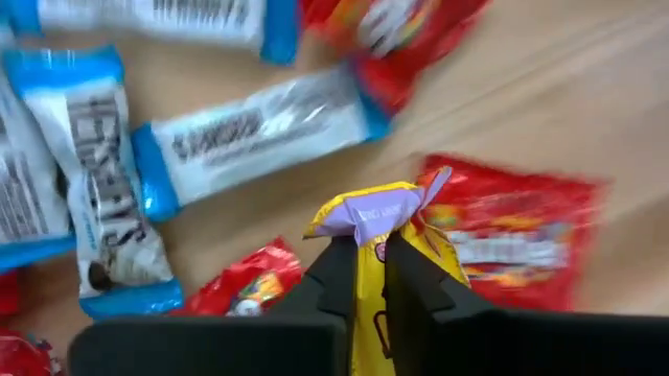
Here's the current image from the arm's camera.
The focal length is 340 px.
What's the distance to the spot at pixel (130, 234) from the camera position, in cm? 11.9
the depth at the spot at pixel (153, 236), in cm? 12.2
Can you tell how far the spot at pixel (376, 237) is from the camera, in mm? 96
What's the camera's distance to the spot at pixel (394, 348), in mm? 80
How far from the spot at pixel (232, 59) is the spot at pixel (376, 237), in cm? 8.4
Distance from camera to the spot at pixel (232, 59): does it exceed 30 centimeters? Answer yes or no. No
